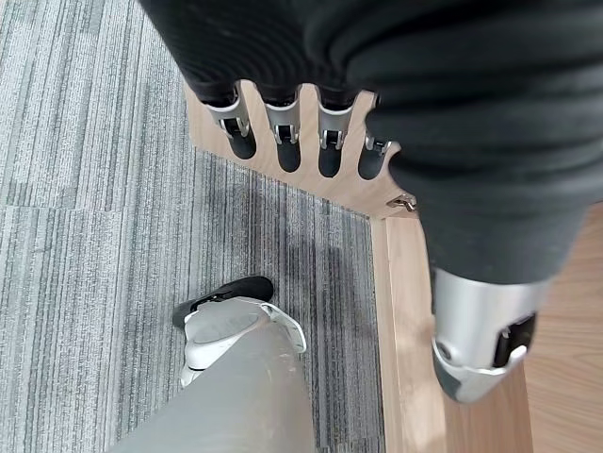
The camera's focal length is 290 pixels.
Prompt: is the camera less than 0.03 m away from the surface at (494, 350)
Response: No.

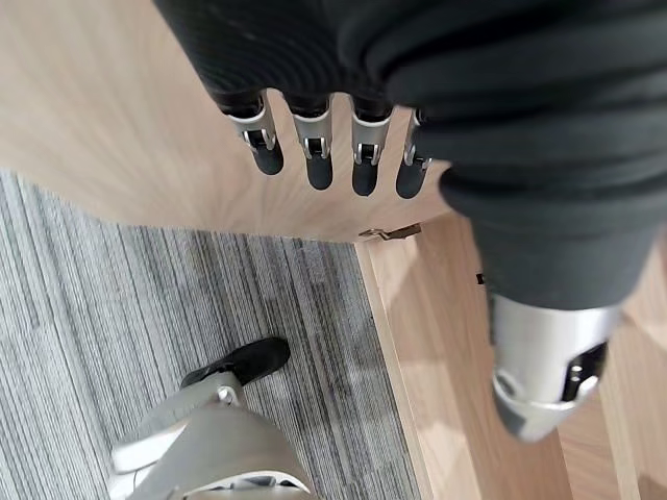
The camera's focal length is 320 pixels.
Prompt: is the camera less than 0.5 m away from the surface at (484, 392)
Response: No.

